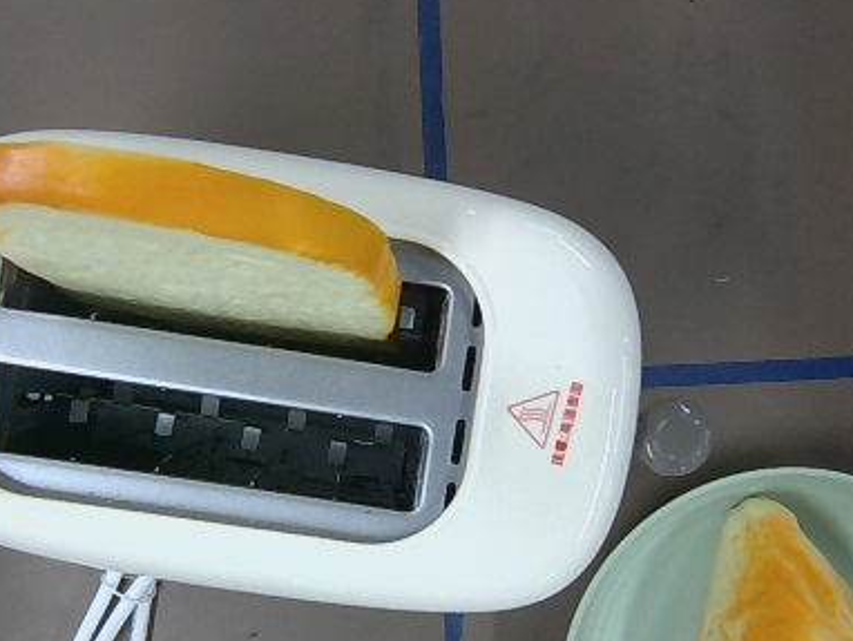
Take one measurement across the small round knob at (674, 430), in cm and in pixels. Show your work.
True size: about 2.5 cm
Edges: (674, 398), (674, 476)
Size in pixels = 476 - 398 = 78 px
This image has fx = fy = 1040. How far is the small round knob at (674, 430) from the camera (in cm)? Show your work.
Depth = focal length * true size / size in pixels = 1040 * 2.5 / 78 = 33.3 cm
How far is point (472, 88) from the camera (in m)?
0.458
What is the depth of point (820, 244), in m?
0.468
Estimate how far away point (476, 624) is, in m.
0.479
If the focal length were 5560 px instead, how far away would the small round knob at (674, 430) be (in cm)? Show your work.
Depth = focal length * true size / size in pixels = 5560 * 2.5 / 78 = 178.2 cm
